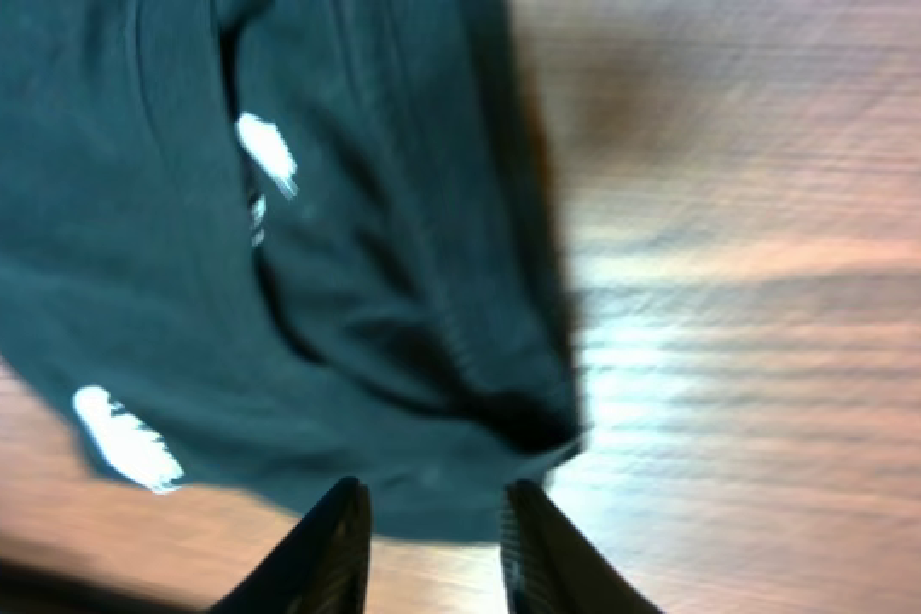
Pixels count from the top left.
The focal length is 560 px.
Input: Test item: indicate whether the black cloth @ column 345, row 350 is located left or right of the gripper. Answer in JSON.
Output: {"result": "left"}
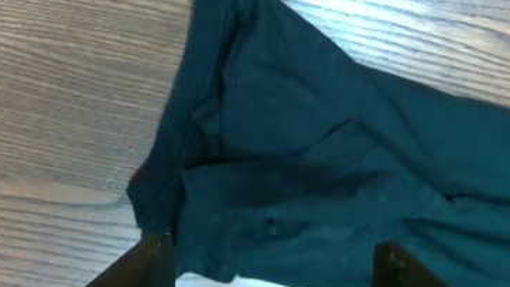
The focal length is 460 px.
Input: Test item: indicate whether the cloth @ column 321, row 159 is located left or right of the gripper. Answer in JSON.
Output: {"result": "right"}
